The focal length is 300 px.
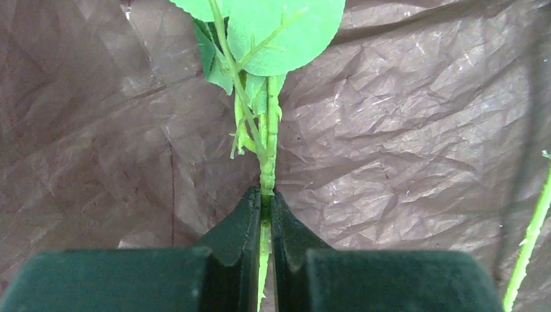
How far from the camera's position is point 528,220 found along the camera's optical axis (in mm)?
163

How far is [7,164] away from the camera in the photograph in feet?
0.45

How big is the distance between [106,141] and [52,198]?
0.05m

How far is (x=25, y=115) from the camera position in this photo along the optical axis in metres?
0.13

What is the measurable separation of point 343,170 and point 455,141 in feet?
0.18

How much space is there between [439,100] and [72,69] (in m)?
0.16

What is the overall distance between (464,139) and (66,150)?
0.19 metres

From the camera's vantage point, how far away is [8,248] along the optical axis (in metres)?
0.16

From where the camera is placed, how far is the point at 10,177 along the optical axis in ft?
0.46

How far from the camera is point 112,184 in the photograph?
14.1cm

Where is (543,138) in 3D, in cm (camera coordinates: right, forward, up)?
(12.8, 14.4, 0.8)

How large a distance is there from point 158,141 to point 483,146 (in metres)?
0.15

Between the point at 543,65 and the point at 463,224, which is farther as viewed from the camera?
the point at 463,224

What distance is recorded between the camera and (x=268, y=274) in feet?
0.53

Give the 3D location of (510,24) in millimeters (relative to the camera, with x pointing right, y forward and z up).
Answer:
(96, 123, 54)

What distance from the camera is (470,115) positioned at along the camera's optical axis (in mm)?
139

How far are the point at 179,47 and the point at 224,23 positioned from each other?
0.130 feet

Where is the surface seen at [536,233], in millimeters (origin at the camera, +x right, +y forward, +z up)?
(138, 158, -41)

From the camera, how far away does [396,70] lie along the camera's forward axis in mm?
129

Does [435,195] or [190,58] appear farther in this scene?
[435,195]

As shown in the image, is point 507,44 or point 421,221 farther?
point 421,221
